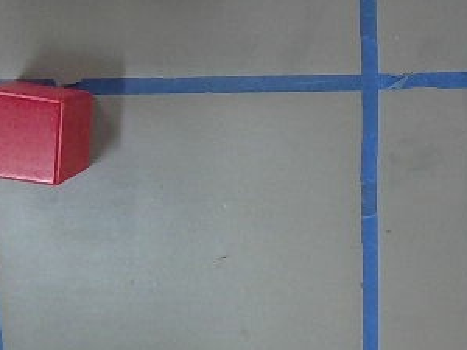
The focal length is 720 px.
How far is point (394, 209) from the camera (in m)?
0.457
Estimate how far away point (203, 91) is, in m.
0.441
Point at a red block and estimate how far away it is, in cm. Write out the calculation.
Pixel: (31, 126)
Edges: (30, 181), (34, 85)
Apparent span = √((34 - 30)² + (181 - 85)²) = 96 px
Actual span ≈ 5.4 cm
Depth = focal length · actual span / apparent span = 720 · 5.4 / 96 = 40.5 cm
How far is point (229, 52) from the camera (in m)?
0.436
